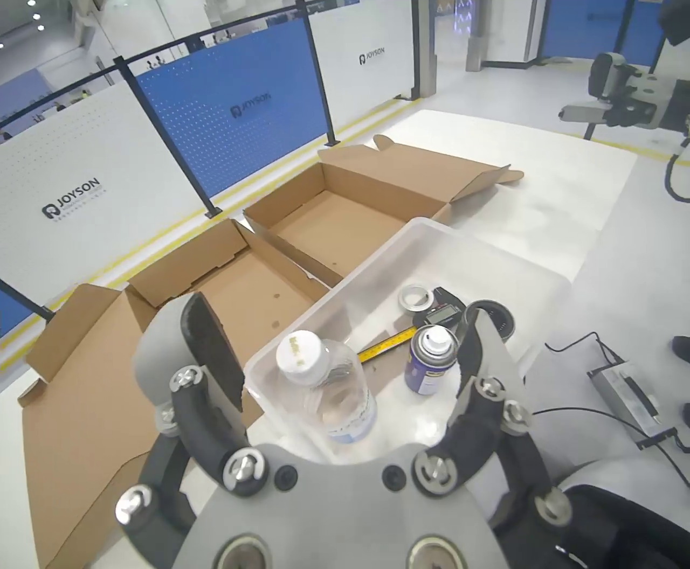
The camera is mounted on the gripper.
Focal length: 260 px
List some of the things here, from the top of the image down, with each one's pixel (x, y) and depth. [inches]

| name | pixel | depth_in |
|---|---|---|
| open cardboard box | [328, 219] | 21.2 |
| white tape roll | [414, 298] | 14.9 |
| translucent plastic bin | [363, 310] | 14.4 |
| black round container | [503, 319] | 10.6 |
| yellow ruler | [405, 336] | 13.4 |
| clear plastic bottle | [335, 396] | 7.2 |
| open cardboard box | [90, 431] | 12.1 |

